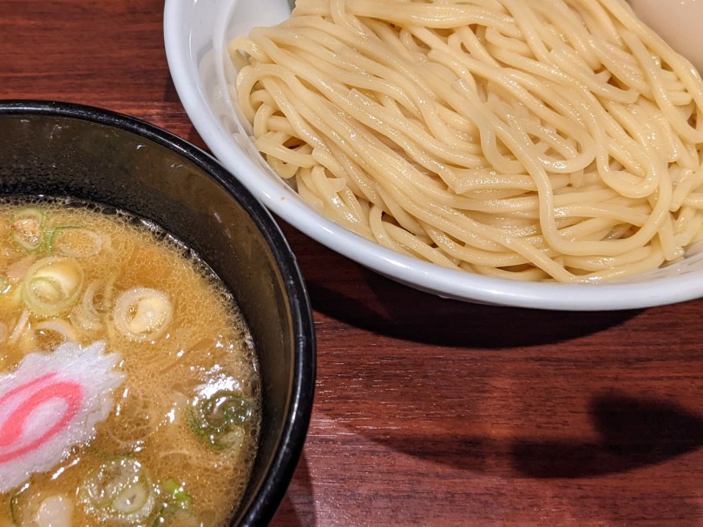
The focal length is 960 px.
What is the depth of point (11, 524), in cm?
22.8
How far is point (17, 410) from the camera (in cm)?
24.4
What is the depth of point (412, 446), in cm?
28.2
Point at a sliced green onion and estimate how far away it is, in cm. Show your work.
Pixel: (118, 491)
Edge pixels: (77, 494), (154, 489)
Apparent span = √((154 − 77)² + (494 − 489)²) = 77 px
Real span ≈ 1.9 cm
Depth = focal length × real span / apparent span = 960 × 1.9 / 77 = 23.7 cm
